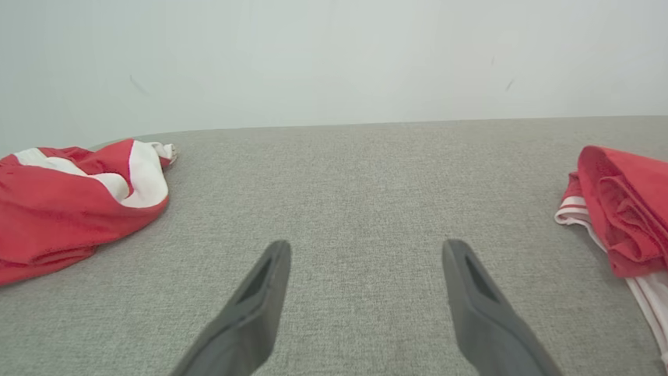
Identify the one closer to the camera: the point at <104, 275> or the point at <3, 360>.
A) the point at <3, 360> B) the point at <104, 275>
A
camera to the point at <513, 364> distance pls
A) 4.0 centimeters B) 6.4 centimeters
B
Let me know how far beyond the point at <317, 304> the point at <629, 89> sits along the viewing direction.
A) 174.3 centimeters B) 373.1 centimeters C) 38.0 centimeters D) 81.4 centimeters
C
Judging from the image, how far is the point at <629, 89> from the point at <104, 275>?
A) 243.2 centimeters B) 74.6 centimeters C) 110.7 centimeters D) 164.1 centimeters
B
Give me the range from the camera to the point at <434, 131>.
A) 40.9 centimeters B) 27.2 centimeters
A
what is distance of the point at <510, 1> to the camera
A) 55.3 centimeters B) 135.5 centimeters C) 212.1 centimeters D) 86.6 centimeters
A
